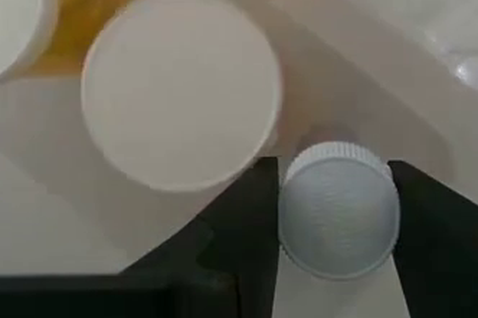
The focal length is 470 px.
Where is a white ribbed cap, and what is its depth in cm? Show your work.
Pixel: (339, 212)
Edges: (339, 141), (339, 279)
Size in the image = 279 - 141 = 138 px
Actual size ~ 3.2 cm
Distance from the camera = focal length * actual size / size in the image = 470 * 3.2 / 138 = 10.9 cm
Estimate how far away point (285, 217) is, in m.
0.111
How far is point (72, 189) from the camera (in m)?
0.191
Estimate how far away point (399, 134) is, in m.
0.181
